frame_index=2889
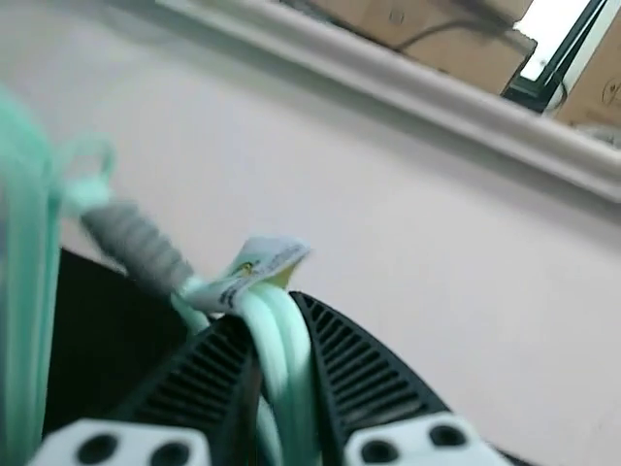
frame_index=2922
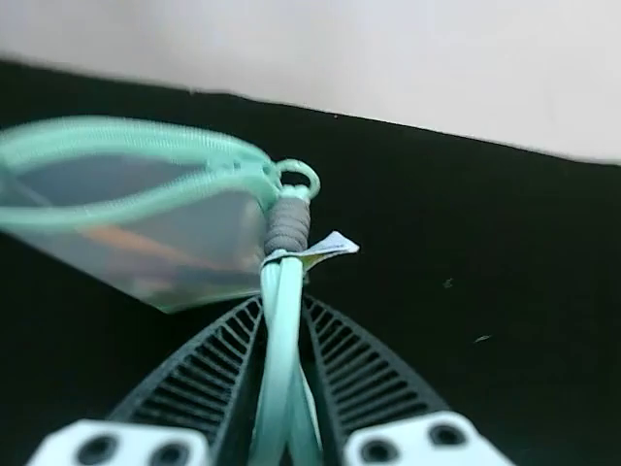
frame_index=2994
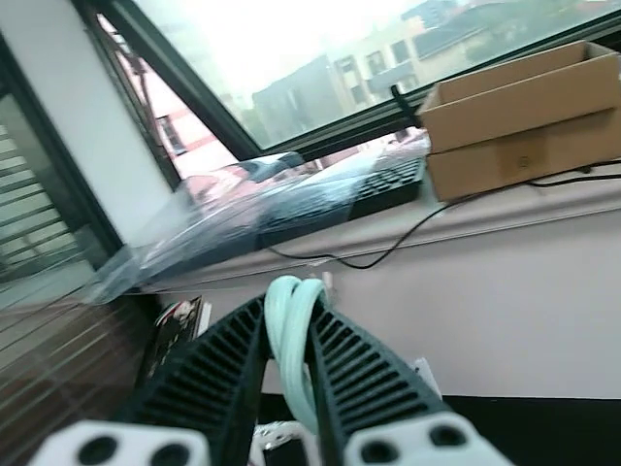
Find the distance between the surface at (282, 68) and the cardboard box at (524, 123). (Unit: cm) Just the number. 58.1
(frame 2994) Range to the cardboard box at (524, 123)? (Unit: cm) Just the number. 44.2
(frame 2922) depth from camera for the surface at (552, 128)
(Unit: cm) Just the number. 45.1
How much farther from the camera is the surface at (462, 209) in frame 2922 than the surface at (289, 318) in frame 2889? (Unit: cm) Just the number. 29.3
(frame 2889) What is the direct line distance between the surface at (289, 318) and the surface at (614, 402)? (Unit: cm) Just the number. 41.2
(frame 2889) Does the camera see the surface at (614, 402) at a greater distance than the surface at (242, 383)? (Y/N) Y.
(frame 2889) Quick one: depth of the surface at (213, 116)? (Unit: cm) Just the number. 36.3
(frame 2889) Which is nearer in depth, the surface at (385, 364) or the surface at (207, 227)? surface at (385, 364)
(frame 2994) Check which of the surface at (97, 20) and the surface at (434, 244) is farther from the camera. surface at (97, 20)
